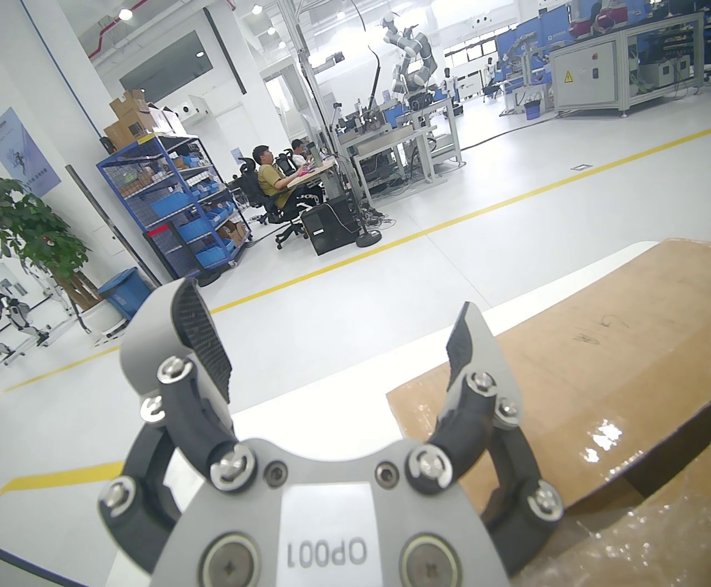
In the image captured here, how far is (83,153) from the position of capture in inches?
106.66

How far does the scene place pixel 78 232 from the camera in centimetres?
289.3

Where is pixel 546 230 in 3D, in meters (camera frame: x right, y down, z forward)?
(1.326, -0.371, 1.637)

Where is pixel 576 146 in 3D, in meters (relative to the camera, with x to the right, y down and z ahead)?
(2.445, -1.459, 2.538)

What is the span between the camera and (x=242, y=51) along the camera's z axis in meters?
4.395

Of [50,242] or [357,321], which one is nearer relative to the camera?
[357,321]

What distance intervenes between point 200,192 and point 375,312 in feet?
9.791

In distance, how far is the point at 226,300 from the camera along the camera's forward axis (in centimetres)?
276.4

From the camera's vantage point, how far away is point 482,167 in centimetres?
308.9

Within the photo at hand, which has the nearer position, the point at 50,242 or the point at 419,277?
the point at 419,277

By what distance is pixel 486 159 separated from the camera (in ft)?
10.753

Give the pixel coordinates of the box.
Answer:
(584, 378)

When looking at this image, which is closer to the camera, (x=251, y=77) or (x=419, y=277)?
(x=419, y=277)

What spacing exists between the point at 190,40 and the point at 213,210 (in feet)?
10.828

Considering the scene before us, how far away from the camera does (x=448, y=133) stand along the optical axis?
11.527 feet

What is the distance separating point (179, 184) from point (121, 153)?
2.261 ft

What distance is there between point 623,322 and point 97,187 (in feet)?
13.404

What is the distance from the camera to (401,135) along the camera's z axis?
9.912 feet
